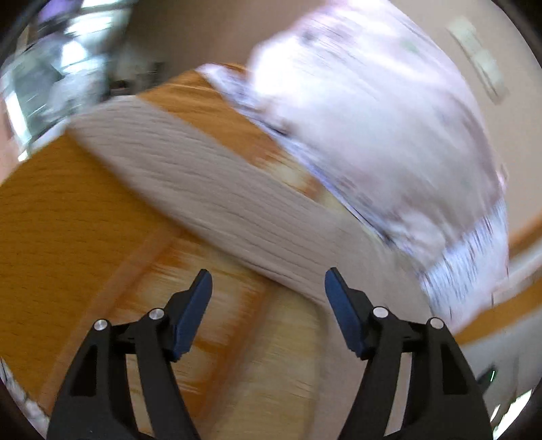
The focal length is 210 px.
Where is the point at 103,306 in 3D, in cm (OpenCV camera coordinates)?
(-10.9, 5.5, 9.4)

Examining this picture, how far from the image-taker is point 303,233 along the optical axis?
229 mm

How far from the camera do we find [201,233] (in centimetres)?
16.1

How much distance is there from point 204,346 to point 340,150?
0.892ft

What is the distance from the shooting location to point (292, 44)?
22.7 cm

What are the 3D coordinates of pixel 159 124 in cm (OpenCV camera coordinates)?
(-11.5, -10.2, 17.7)

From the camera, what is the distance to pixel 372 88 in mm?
208

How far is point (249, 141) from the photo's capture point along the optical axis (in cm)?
25.9

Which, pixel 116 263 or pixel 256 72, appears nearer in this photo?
pixel 116 263

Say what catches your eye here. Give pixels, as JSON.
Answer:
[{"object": "orange-yellow bedspread", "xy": [68, 217]}]

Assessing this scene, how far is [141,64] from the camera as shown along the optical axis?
33.5cm

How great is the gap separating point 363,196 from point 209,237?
0.789ft

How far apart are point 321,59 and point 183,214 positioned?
26.8 cm

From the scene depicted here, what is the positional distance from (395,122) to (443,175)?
121mm

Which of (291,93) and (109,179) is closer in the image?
(109,179)

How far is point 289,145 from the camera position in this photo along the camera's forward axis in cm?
30.9

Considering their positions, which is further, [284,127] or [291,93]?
[284,127]

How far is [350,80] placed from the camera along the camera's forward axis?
21.4 centimetres
